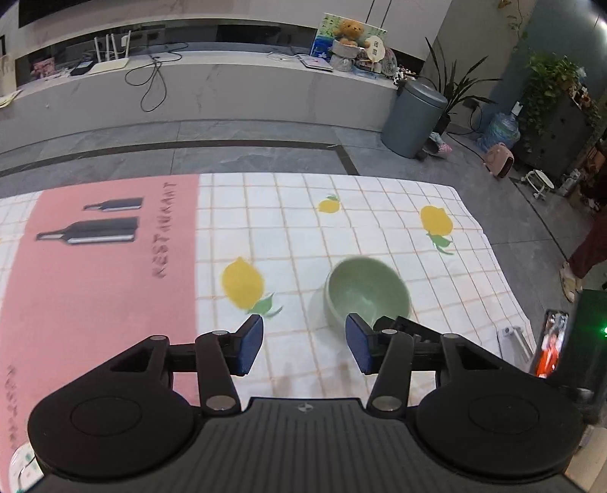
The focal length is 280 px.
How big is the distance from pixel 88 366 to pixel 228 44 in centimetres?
146.8

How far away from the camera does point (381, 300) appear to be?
0.304 meters

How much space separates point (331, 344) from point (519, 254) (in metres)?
1.388

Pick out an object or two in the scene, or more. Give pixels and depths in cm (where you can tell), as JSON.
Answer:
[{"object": "lemon-print tablecloth", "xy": [288, 227], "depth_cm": 36.5}, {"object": "grey bin", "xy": [413, 117], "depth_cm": 119.5}, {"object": "small grey stand", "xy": [516, 339], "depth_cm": 32.4}, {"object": "lit screen", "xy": [552, 343]}, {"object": "pale green bowl", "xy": [368, 294], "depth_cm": 31.0}]

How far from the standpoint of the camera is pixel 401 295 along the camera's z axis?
28.8 centimetres

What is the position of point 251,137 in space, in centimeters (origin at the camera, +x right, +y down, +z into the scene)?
(-23.3, -50.8, 115.3)

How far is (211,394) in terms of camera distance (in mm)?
63

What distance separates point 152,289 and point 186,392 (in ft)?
0.378

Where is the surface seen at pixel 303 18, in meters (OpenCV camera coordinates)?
(-0.006, -1.162, 1.041)

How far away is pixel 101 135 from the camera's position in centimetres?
97.2

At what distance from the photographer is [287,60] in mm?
1133

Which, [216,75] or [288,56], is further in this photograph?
[288,56]

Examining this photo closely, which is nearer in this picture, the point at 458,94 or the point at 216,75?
the point at 216,75

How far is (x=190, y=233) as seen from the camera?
12.73 inches

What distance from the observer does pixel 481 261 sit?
16.77 inches

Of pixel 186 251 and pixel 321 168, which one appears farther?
pixel 321 168

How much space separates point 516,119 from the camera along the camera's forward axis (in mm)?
1608

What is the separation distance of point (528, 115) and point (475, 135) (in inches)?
21.27
